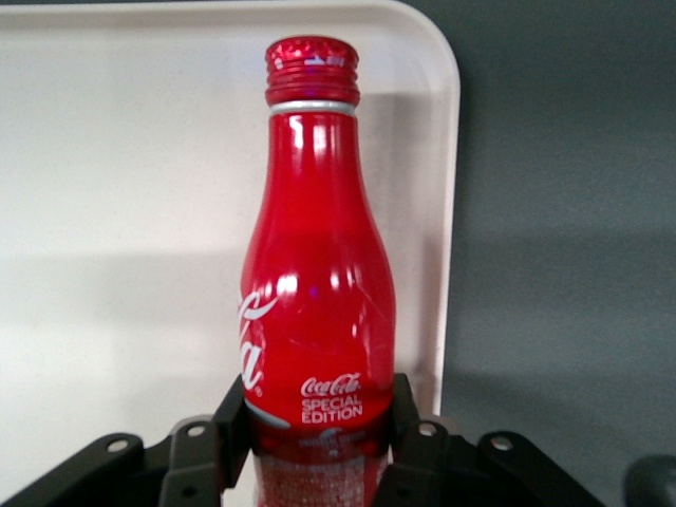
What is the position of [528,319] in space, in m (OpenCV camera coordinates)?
(0.078, 0.028, 0.171)

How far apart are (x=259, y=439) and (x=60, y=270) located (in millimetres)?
135

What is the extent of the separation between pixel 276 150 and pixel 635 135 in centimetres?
14.3

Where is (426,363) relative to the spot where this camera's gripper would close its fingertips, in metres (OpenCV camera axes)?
(0.045, -0.006, 0.020)

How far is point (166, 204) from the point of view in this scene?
182 millimetres

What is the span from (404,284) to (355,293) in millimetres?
65

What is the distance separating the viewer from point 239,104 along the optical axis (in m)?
0.17

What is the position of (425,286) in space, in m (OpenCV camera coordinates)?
(0.035, 0.014, 0.172)

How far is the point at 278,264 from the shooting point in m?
0.11

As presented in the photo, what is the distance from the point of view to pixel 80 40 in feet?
0.59

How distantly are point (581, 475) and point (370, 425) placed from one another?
11.9 centimetres

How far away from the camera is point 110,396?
19.4cm

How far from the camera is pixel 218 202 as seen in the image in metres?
0.18

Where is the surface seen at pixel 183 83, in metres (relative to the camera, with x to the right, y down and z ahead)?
(-0.070, -0.074, 0.176)

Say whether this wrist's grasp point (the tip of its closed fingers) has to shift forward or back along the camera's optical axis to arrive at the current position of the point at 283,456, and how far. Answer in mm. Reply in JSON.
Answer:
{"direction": "back", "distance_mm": 35}

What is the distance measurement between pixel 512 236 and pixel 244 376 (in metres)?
0.12

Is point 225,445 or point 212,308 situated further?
point 212,308

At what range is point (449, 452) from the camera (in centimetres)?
9.8

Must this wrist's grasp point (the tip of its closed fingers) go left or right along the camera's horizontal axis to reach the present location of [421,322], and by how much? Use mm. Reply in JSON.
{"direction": "right", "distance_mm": 43}

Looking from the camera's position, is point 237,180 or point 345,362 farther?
point 237,180

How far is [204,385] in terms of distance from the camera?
18.8 cm

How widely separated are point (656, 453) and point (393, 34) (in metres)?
0.21

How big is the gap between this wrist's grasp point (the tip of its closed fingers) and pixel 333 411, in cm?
4.2

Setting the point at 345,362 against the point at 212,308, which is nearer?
the point at 345,362

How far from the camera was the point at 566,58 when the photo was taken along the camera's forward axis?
160 millimetres
